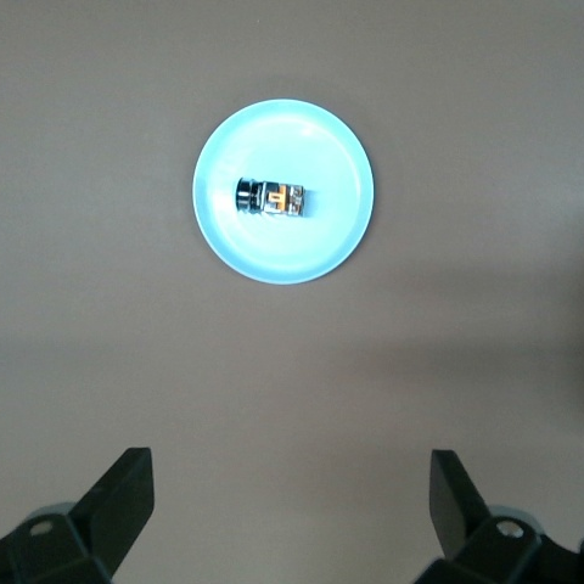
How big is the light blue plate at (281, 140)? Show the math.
Physical size ≈ 18.7 cm
Edges: (283, 100), (283, 284)
Size in the image = 284 − 100 = 184 px
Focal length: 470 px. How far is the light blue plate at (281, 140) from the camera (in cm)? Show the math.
Distance = focal length × physical size ÷ size in the image = 470 × 18.7 ÷ 184 = 47.8 cm
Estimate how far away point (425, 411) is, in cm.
52.5
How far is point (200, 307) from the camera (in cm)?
51.7
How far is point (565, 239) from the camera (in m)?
0.50
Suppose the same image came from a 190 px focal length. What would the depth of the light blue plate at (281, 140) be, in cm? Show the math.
Distance = focal length × physical size ÷ size in the image = 190 × 18.7 ÷ 184 = 19.3 cm
